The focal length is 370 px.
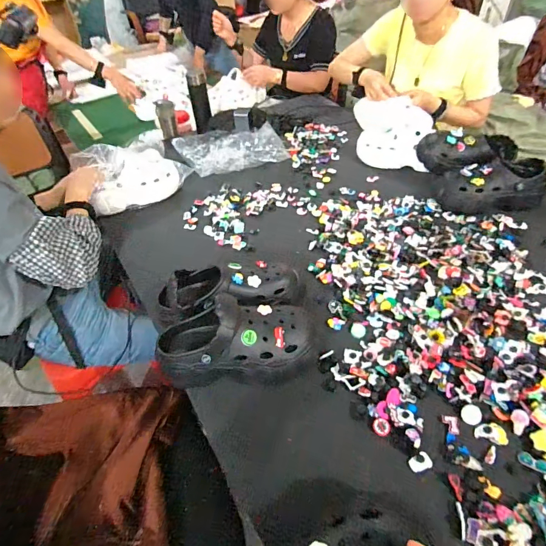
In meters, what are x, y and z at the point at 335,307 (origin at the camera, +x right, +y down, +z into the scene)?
(0.121, 0.067, 0.717)

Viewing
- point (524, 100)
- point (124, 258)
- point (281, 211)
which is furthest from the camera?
point (524, 100)

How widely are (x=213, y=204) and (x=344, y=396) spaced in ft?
2.079

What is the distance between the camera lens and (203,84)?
122.4cm

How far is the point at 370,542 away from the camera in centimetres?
37.7

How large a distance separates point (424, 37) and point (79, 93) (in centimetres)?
168.5

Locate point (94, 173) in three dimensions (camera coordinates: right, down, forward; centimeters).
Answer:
(-46.7, -26.1, 96.1)

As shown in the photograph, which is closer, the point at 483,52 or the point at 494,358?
the point at 494,358

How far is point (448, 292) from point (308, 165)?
1.991 ft

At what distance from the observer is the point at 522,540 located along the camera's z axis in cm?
43.6

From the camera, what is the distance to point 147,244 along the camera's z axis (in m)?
0.906

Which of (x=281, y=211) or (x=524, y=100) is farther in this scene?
(x=524, y=100)

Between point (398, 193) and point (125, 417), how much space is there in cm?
93.2

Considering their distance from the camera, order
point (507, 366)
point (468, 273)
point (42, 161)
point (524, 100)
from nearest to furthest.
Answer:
point (507, 366), point (468, 273), point (42, 161), point (524, 100)

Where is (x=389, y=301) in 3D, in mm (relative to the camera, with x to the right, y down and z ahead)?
(224, 56, 708)

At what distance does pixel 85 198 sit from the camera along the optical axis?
915mm

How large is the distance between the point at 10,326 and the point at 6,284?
0.380 feet

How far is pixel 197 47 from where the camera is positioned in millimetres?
2094

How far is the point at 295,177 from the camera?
108.7cm

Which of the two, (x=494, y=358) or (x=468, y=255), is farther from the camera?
(x=468, y=255)

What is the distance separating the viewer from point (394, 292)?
2.394 feet

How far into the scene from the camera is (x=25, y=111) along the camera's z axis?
5.398 feet

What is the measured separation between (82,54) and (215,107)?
0.647 metres
